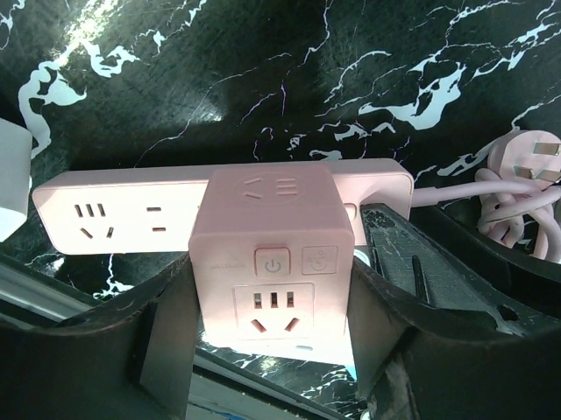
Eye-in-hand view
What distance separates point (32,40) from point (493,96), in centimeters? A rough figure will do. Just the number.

24

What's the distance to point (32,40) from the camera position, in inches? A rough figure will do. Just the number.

6

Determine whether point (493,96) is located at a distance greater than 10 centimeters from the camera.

Yes

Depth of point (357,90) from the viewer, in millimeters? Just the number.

185

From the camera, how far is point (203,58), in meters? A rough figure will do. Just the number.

0.17

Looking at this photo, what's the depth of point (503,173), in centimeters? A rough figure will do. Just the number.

21

